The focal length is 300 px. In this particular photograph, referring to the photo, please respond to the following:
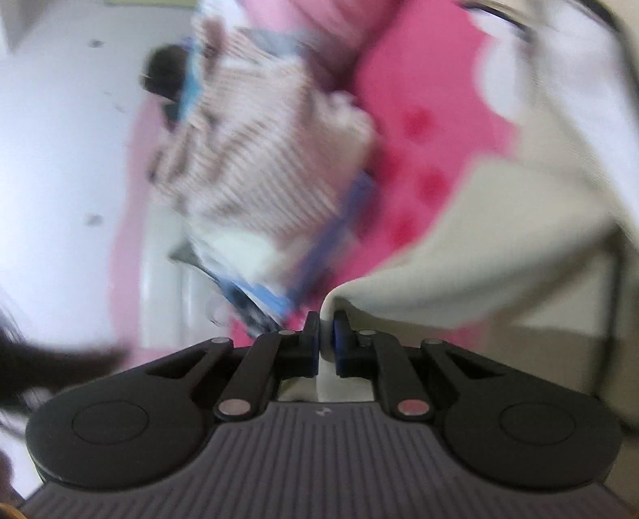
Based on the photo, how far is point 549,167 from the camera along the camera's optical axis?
0.151 meters

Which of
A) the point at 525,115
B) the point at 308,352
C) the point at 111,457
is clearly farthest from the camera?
the point at 525,115

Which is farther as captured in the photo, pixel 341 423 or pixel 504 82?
pixel 504 82

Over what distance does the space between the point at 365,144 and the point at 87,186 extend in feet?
4.969

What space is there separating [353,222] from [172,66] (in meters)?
1.181

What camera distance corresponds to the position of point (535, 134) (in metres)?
0.163

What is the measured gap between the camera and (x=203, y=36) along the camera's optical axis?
1.383 ft

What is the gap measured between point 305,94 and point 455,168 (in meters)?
0.222

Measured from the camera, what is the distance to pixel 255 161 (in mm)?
357

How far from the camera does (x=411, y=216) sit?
31.7 cm

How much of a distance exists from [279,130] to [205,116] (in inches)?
6.80

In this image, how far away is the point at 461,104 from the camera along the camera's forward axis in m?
0.247

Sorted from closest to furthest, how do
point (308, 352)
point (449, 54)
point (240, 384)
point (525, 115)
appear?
point (240, 384) < point (308, 352) < point (525, 115) < point (449, 54)

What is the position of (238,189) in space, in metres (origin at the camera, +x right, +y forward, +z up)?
(-0.105, 0.377, 0.091)

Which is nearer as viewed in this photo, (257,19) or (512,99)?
(512,99)

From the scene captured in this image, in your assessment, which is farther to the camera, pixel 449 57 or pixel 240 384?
pixel 449 57

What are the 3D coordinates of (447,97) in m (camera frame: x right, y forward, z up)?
(0.132, 0.263, 0.169)

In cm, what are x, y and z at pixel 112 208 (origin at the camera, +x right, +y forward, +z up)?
(-102.4, 123.3, 25.7)

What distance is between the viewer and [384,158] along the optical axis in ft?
1.203

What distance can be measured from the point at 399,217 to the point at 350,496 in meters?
0.323

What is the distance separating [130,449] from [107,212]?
5.167ft

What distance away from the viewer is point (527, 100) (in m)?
0.179

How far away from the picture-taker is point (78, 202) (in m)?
1.164
